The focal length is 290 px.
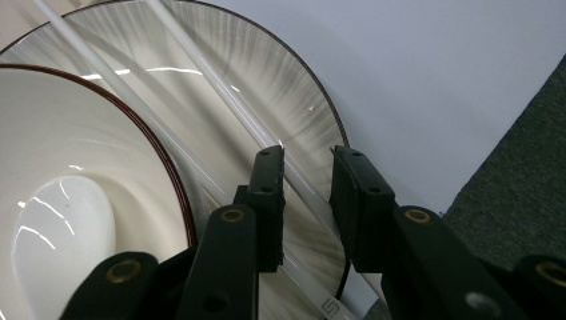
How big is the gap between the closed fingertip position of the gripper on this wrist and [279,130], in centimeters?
3.6

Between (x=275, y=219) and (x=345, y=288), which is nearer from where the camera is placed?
(x=275, y=219)

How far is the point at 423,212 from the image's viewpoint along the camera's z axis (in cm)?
7.2

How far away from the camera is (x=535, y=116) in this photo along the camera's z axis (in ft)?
2.591

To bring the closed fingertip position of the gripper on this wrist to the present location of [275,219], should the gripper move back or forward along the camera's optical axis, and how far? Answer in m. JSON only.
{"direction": "back", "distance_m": 0.037}

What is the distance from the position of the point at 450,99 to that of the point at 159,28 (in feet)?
0.504

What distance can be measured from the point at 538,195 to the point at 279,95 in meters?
0.923

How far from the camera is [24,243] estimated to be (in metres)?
0.143

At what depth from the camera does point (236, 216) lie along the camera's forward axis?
2.82 inches

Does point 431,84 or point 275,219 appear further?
point 431,84

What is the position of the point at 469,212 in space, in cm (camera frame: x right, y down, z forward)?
(48.8, 13.8, 75.2)

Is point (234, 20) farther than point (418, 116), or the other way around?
point (418, 116)

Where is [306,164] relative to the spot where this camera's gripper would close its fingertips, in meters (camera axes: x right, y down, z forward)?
(0.001, -0.005, 0.009)

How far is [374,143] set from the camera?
0.495 ft

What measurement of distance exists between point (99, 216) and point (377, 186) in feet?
0.423

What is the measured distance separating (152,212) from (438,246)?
11.9cm

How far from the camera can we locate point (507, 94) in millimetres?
154

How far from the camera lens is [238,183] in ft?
0.444

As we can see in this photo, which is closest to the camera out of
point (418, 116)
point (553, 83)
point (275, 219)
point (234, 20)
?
point (275, 219)

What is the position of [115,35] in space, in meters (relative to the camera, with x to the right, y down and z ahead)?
(-0.082, -0.061, 0.142)

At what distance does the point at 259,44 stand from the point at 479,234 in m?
0.838

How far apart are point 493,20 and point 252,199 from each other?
17.6cm

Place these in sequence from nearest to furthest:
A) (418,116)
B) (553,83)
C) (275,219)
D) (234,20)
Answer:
(275,219)
(234,20)
(418,116)
(553,83)

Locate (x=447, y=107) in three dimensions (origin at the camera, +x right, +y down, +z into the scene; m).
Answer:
(0.088, -0.028, 0.153)

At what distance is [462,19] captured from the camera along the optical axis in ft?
0.532

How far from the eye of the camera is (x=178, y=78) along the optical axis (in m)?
0.150

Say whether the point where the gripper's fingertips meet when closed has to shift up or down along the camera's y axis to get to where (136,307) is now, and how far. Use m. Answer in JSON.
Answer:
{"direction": "down", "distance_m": 0.019}
